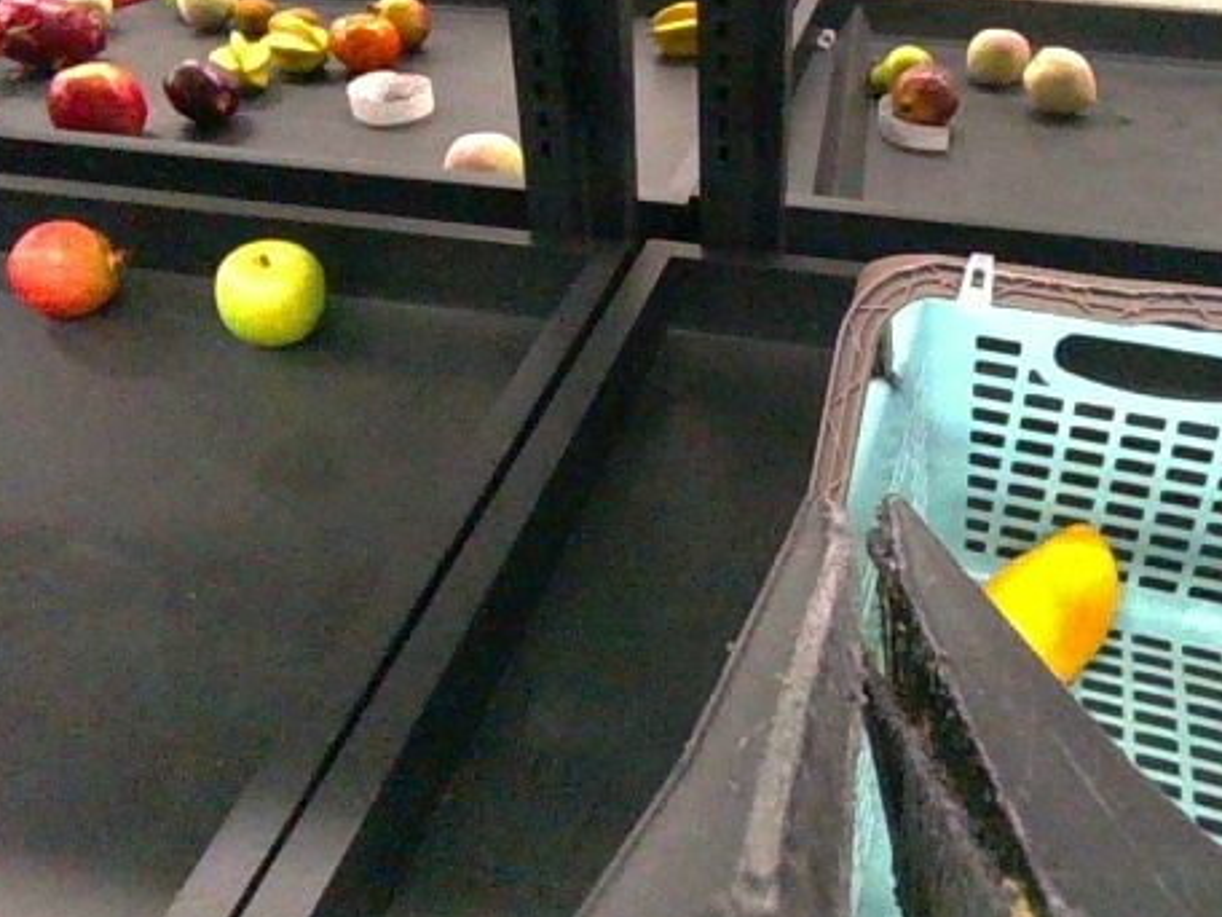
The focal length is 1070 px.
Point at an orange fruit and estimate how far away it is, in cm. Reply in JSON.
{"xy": [363, 38], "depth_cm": 138.9}
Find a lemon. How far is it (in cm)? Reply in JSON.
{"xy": [1059, 593], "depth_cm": 54.7}
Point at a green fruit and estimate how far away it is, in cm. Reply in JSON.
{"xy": [904, 57], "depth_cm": 132.5}
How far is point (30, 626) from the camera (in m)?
0.614
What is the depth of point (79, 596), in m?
0.632
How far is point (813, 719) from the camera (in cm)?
7.0
